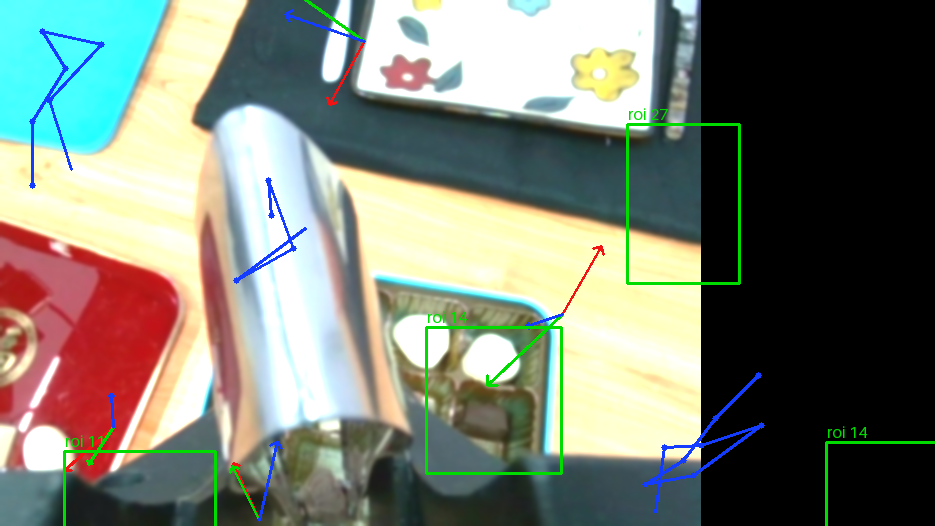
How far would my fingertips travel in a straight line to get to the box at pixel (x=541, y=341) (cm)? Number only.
19.9
